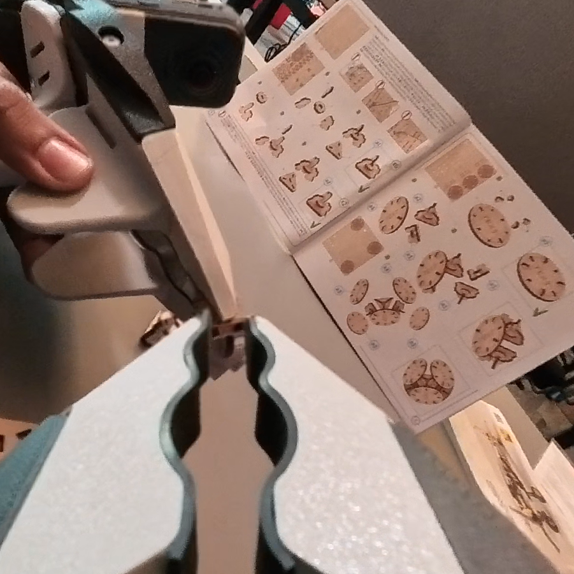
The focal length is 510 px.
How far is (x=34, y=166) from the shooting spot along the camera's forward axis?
0.16 meters

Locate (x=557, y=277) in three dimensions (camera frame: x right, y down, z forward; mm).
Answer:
(190, 0, 396)

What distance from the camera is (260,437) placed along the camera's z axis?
0.363ft

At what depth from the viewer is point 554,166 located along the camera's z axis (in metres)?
0.44

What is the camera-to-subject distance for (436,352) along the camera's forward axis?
0.40m

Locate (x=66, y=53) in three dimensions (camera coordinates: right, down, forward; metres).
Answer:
(-0.082, -0.082, 0.195)

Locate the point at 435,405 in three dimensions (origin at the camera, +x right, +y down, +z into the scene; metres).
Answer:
(0.111, 0.095, 0.395)

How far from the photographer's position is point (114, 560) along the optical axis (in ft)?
0.20

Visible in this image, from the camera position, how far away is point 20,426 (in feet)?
0.57

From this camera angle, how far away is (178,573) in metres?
0.07

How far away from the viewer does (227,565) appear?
199mm

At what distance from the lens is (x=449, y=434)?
44.3cm
